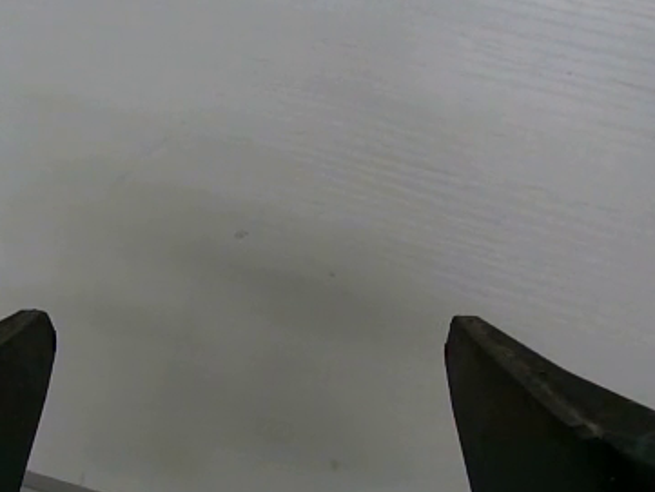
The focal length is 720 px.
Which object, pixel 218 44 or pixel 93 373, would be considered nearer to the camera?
pixel 218 44

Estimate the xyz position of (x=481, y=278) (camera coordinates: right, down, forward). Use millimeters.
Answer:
(57, 12, 273)

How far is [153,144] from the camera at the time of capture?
26.9 centimetres

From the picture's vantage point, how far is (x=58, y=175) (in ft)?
0.904

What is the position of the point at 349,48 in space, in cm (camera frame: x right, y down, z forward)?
(0.7, -7.0, 25.4)

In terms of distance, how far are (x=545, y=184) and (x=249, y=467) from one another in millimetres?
167

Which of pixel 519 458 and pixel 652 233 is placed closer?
pixel 519 458

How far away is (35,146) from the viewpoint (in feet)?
0.896

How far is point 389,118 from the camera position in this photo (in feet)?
0.853

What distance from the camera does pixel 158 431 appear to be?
0.991ft

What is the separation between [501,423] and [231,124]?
17.8 centimetres

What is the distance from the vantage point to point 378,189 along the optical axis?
0.267 meters

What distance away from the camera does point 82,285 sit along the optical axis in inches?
11.29

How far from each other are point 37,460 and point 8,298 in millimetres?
77

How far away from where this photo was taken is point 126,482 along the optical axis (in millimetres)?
311

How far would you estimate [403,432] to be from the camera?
0.960 ft

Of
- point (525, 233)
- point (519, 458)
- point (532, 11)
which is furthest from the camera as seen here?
point (525, 233)

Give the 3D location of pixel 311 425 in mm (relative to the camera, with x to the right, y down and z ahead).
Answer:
(-7, 74, 295)

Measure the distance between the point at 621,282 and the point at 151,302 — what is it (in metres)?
0.180

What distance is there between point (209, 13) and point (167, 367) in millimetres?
142

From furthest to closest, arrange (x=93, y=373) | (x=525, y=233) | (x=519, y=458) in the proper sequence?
1. (x=93, y=373)
2. (x=525, y=233)
3. (x=519, y=458)

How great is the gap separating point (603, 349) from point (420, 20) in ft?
0.458
